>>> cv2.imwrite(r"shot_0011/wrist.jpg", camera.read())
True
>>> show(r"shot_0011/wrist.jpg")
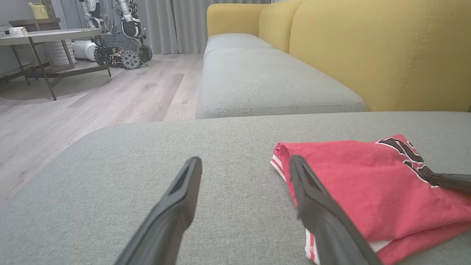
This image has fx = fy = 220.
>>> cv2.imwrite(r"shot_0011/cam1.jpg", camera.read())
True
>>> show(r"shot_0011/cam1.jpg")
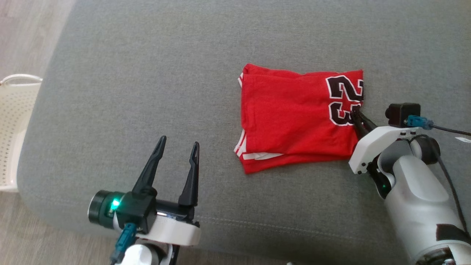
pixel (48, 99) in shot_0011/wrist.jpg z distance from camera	173.2 cm.
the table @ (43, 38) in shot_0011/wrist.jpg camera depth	158.5 cm.
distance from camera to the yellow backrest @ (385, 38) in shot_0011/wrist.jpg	68.9 cm.
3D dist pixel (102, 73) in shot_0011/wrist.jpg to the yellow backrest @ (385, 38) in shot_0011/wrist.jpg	259.3 cm.
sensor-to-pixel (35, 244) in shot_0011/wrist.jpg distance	23.3 cm.
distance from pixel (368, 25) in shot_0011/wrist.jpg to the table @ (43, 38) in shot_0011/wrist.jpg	201.0 cm.
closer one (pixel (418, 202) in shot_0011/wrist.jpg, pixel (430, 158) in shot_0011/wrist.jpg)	Pixel (418, 202) in shot_0011/wrist.jpg.
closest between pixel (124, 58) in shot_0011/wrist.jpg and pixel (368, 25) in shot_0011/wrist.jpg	Pixel (368, 25) in shot_0011/wrist.jpg.
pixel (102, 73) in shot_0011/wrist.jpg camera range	243.5 cm.
